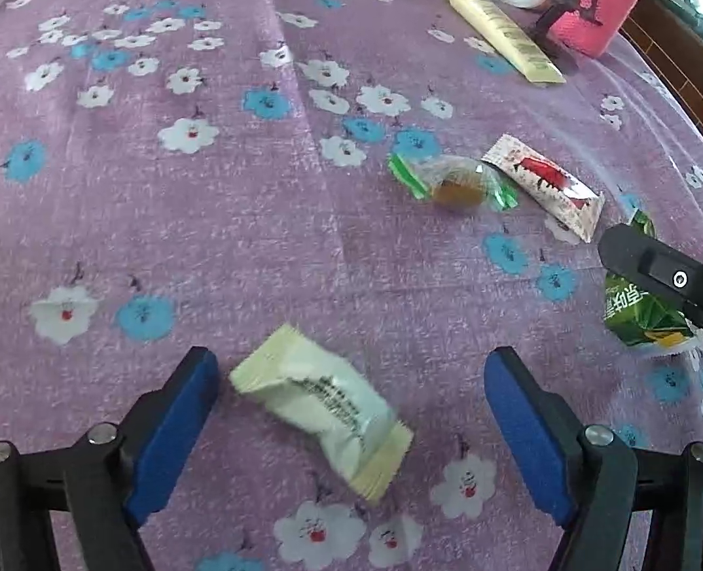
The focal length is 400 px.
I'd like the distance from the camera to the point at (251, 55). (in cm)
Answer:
19.1 cm
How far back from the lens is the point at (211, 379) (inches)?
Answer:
4.3 in
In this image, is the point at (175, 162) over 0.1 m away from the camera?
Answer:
yes
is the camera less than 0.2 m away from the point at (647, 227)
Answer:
yes
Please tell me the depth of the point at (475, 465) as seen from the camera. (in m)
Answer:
0.123 m
